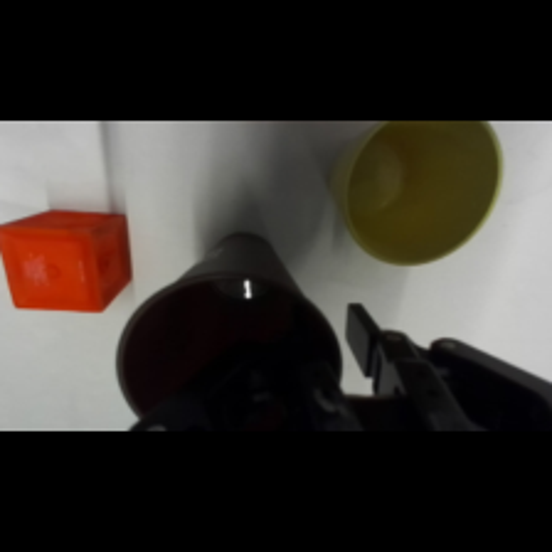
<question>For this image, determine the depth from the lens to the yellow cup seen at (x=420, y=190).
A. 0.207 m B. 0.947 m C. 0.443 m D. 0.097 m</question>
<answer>A.</answer>
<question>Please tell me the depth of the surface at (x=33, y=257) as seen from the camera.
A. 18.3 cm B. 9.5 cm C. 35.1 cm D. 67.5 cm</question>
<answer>A.</answer>
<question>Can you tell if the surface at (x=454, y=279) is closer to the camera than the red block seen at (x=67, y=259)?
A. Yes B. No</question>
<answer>B.</answer>
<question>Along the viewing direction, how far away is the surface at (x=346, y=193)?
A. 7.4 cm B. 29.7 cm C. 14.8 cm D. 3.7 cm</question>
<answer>C.</answer>
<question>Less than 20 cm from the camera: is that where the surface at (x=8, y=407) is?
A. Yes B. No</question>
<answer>B.</answer>
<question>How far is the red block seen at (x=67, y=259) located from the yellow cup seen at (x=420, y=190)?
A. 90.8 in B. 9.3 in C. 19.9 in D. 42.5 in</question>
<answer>B.</answer>
